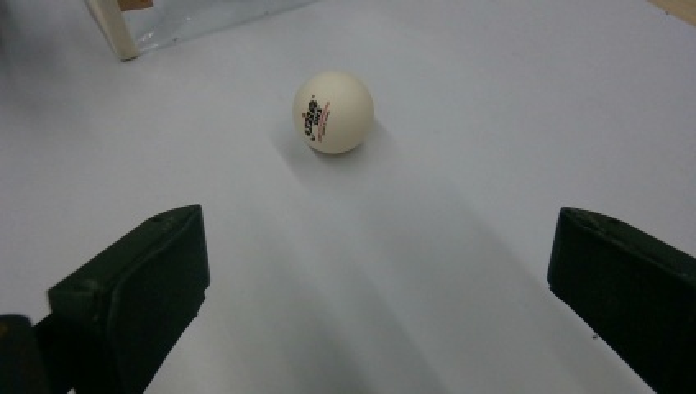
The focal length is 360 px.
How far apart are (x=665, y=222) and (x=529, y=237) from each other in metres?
0.073

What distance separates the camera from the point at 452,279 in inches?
6.13

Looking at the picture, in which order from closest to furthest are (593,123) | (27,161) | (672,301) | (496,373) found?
(672,301) < (496,373) < (27,161) < (593,123)

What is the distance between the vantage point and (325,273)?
0.506 ft

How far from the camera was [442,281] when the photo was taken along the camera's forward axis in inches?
6.10

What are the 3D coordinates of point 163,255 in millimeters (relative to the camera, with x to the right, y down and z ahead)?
(-35, 11, 68)

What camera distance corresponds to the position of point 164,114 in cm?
19.7

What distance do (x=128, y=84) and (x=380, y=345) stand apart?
0.654 ft

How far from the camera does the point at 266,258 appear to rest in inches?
6.15

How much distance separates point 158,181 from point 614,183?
0.235 meters

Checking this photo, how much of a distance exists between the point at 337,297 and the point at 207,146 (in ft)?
0.341

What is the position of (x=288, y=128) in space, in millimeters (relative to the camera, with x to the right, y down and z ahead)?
(-33, -37, 196)

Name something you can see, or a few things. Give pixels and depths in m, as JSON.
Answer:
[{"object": "ball", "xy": [332, 112], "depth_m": 0.159}]

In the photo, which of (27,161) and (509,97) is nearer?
(27,161)

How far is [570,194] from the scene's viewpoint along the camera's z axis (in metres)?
0.183

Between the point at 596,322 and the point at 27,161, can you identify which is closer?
the point at 596,322

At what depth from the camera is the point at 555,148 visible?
0.651ft

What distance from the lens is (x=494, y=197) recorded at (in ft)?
0.587
